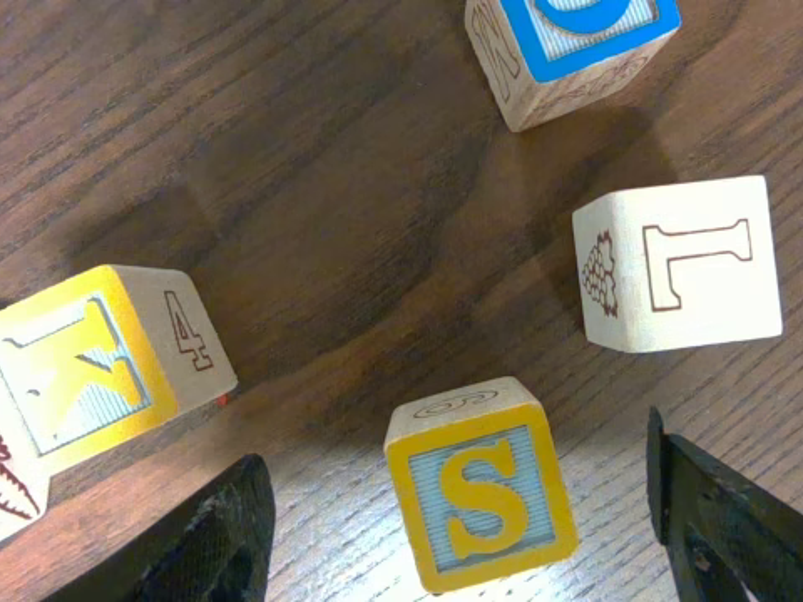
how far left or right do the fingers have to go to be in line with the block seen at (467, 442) That's 0.003 meters to the right.
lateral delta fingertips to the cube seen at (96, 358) Close to 0.062 meters to the left.
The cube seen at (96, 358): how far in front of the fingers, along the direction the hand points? 0.010 meters more.
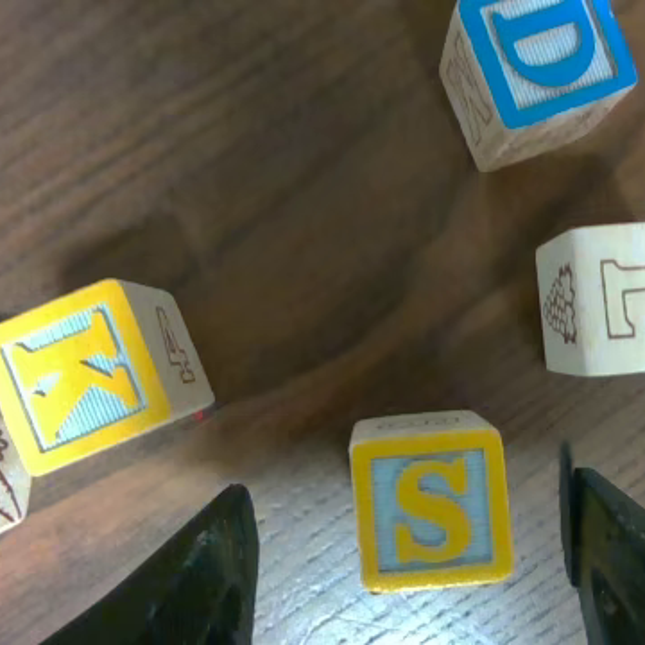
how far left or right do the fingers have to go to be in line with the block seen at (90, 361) That's 0.059 meters to the left.
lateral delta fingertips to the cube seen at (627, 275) Close to 0.046 meters to the right.
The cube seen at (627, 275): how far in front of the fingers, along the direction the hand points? 0.039 meters more.
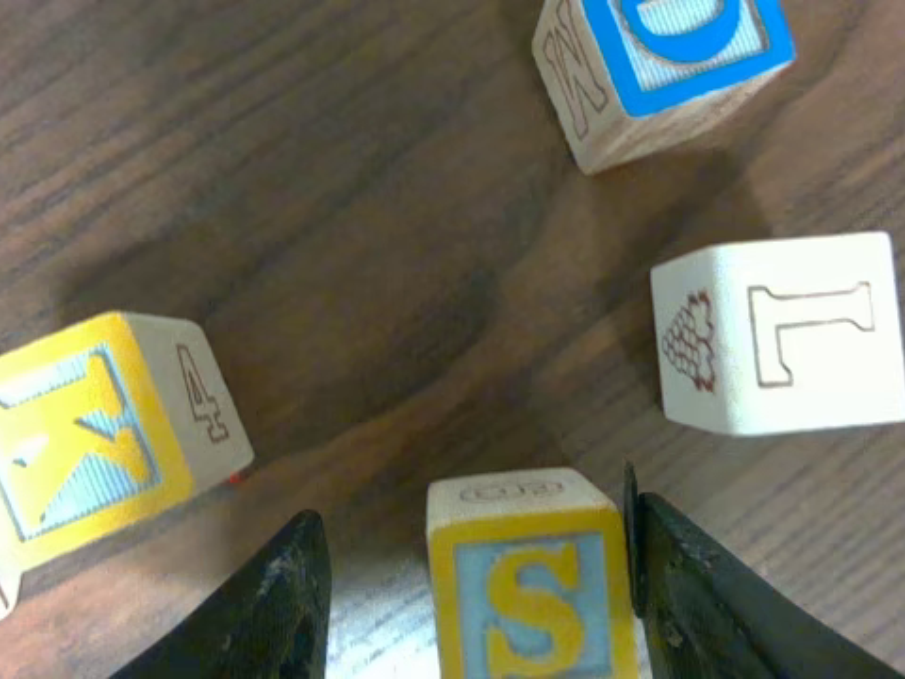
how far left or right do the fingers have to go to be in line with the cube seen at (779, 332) That's 0.049 meters to the right.
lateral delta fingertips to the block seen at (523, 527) Close to 0.009 meters to the right.
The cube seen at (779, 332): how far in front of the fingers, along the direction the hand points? 0.016 meters more.
